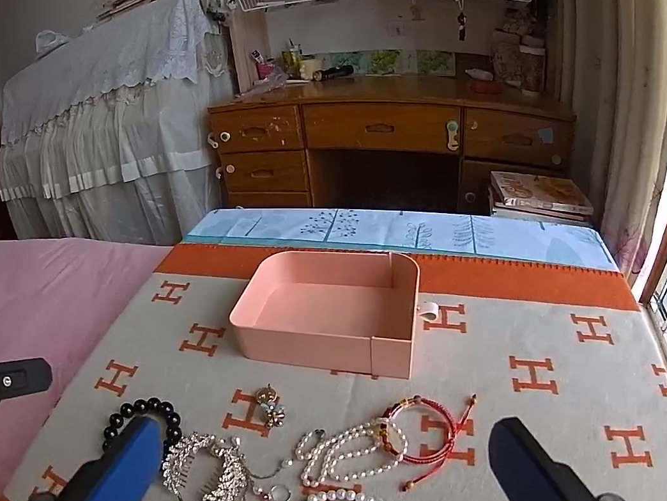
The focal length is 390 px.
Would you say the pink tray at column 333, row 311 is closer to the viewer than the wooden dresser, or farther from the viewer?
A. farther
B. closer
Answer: B
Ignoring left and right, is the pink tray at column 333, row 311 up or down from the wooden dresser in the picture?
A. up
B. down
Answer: B
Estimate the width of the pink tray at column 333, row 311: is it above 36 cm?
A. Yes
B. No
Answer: B
